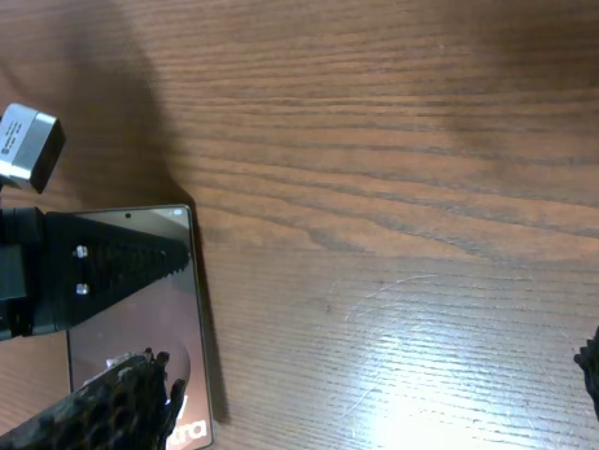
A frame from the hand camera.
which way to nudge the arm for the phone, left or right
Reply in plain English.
Looks like left.

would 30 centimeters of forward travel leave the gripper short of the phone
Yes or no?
No

